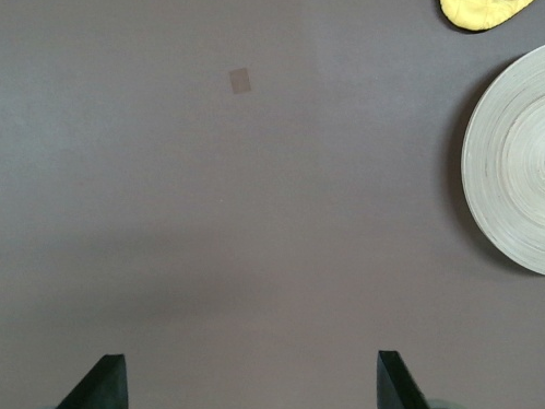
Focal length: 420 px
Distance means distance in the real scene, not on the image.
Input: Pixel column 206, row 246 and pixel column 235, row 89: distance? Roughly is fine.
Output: 21 centimetres
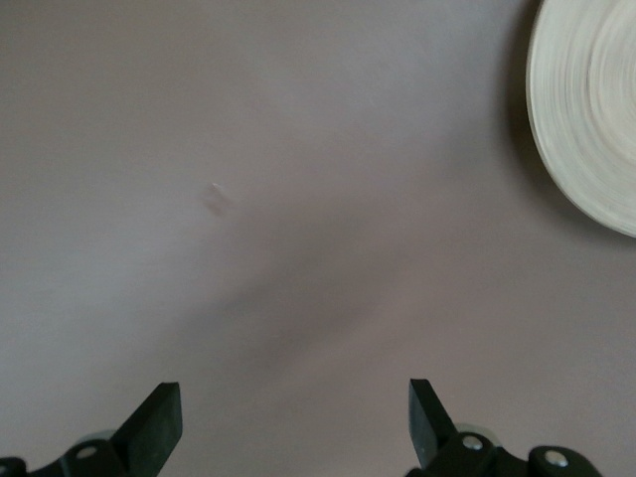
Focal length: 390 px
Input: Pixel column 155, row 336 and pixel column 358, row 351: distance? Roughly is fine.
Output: 22 centimetres
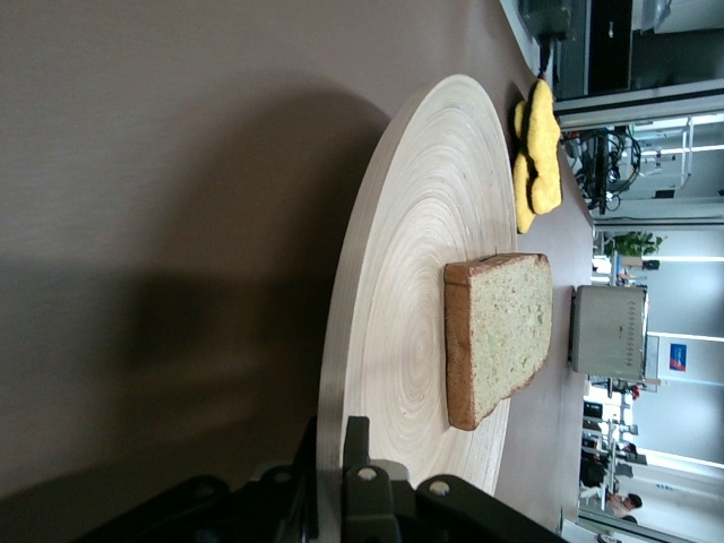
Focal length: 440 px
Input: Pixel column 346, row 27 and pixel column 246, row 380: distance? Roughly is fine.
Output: 18 centimetres
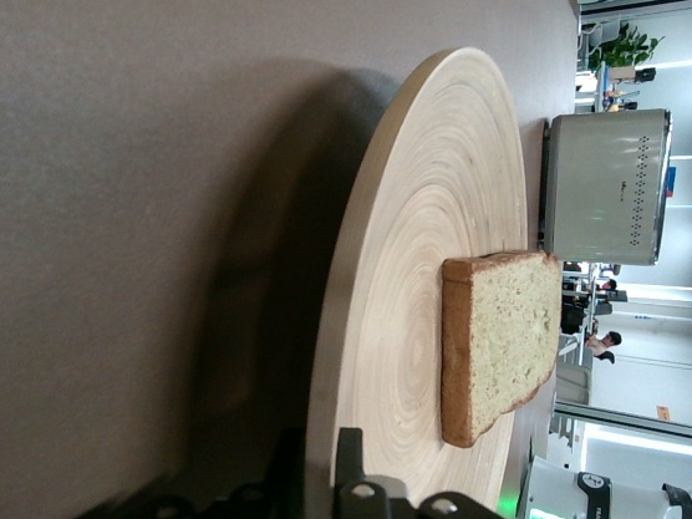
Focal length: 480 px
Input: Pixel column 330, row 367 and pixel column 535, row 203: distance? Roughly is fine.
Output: 74 centimetres
